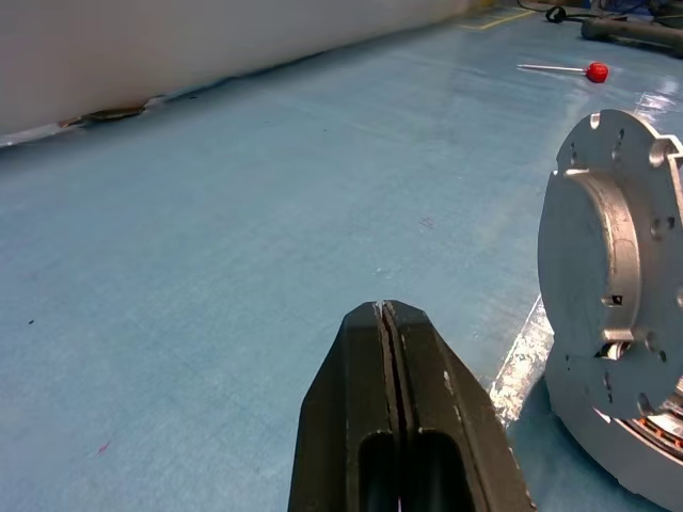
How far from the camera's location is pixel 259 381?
0.192 metres

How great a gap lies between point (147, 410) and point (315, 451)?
0.144 metres

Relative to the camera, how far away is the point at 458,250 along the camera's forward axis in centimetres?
27.2

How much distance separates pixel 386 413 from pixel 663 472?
140mm

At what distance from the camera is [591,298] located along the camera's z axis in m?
0.123

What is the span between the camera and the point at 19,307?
21.5 centimetres

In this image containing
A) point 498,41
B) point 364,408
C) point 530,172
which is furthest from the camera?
point 498,41

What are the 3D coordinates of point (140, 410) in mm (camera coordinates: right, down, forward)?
(-85, 65, 177)

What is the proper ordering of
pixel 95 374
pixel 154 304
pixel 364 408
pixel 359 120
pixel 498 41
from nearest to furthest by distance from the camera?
pixel 364 408 → pixel 95 374 → pixel 154 304 → pixel 359 120 → pixel 498 41

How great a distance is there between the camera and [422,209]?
0.307m

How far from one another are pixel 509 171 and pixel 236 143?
0.240 metres

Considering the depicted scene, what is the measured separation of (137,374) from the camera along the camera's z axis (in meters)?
0.190

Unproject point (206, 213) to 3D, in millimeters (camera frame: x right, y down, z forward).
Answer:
(-91, -30, 287)

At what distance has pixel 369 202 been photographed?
0.311m

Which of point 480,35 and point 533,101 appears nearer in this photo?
point 533,101

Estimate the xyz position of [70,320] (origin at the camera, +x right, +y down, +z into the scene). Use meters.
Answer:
(-0.136, 0.032, 0.211)

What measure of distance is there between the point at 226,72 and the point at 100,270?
365 mm

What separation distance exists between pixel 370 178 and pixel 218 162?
126mm

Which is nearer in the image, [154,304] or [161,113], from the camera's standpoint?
[154,304]

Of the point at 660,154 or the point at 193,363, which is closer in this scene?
the point at 660,154

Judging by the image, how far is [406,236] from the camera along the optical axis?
28.1cm

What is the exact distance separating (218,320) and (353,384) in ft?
0.537

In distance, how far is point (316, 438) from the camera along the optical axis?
2.47 inches
